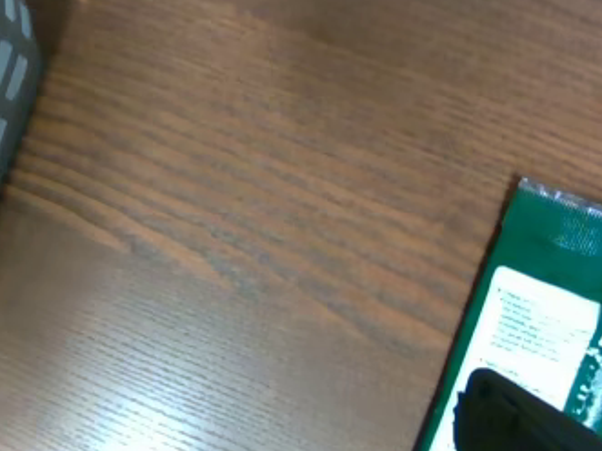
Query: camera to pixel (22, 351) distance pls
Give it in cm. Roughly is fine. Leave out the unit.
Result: 31
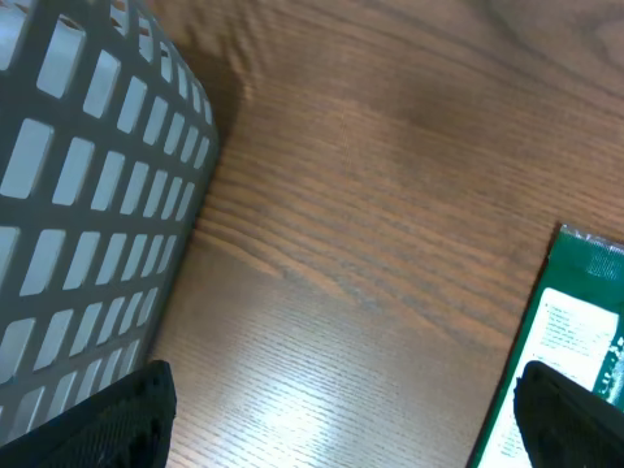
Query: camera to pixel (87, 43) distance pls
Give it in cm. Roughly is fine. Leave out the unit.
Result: 15
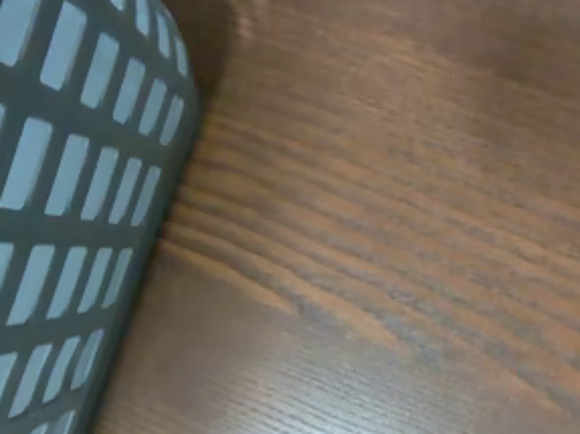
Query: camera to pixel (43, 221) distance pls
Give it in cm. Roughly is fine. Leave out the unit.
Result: 22
